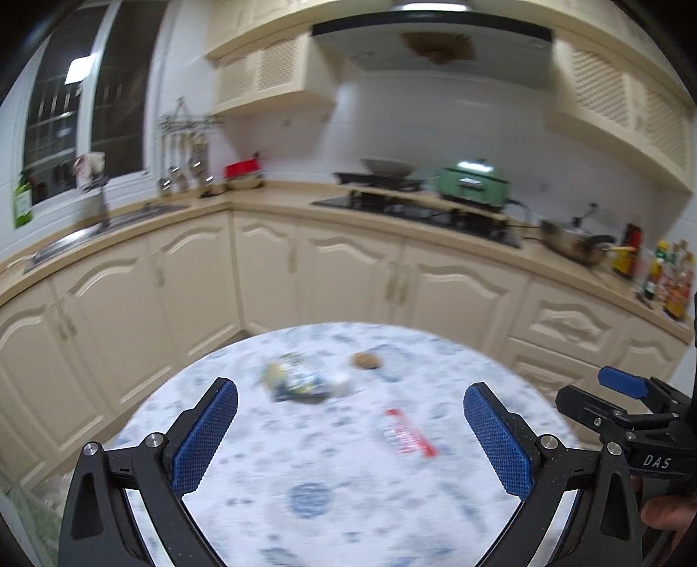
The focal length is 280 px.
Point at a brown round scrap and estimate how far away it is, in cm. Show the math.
Location: (366, 361)
Edge pixels: (351, 360), (380, 360)
Apparent size = 380 - 351 = 29 px
Actual size ≈ 3.9 cm
Distance = focal length · actual size / apparent size = 280 · 3.9 / 29 = 37.7 cm
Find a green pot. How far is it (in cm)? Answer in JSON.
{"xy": [473, 181], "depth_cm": 75.6}
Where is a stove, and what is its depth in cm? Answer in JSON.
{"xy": [418, 209], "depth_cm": 99.1}
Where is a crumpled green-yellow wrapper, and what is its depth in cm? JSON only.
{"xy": [294, 381], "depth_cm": 31.8}
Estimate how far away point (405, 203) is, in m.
0.993
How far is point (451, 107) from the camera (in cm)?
102.3
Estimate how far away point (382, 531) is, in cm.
17.1
